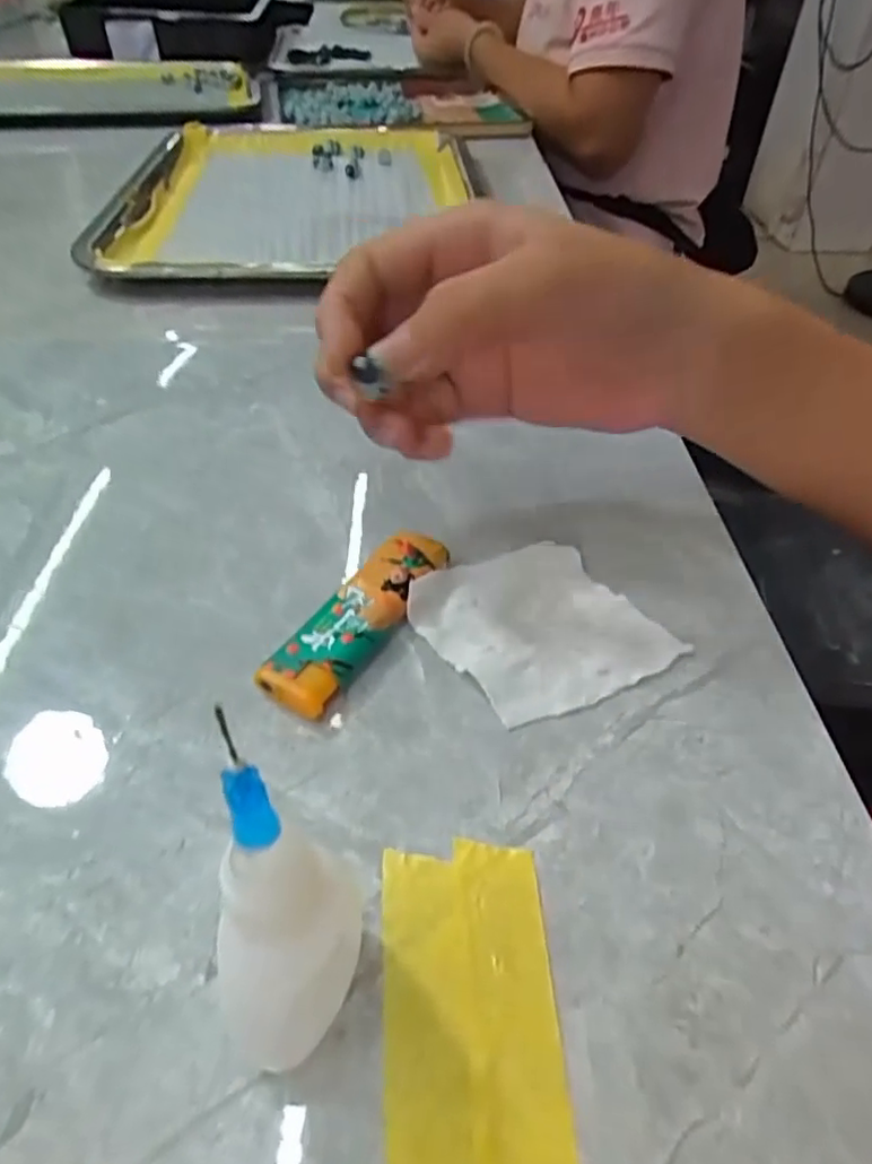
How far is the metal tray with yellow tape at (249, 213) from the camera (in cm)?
52.5
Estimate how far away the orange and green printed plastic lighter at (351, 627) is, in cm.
22.3
